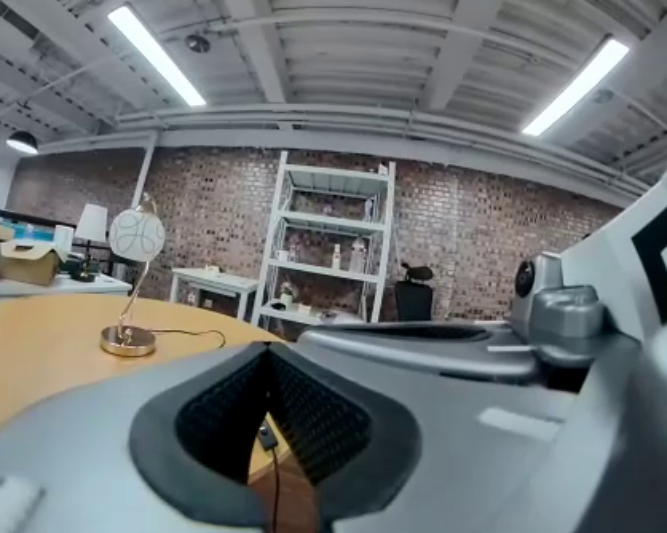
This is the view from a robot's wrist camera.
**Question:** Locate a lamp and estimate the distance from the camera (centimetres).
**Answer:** (134, 236), 39cm

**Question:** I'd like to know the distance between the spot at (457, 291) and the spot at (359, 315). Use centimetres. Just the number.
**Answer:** 107

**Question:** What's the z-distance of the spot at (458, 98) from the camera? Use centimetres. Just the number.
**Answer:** 222

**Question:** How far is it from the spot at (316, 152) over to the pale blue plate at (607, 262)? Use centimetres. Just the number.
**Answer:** Not in view

